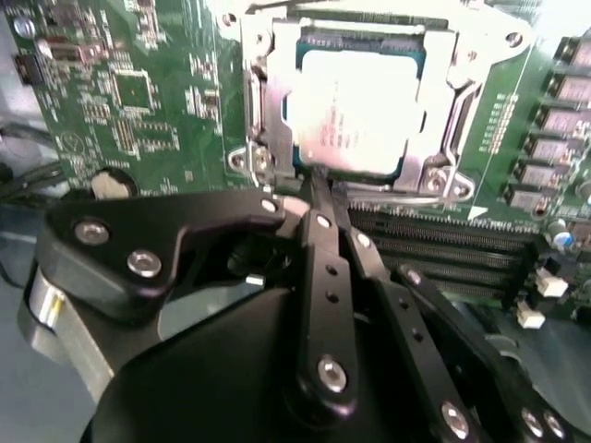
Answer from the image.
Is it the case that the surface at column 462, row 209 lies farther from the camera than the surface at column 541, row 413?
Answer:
yes
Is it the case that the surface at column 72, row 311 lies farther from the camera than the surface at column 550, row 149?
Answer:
no
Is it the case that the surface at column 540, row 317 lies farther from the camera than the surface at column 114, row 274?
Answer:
yes
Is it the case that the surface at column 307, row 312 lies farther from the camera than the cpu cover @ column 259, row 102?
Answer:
no
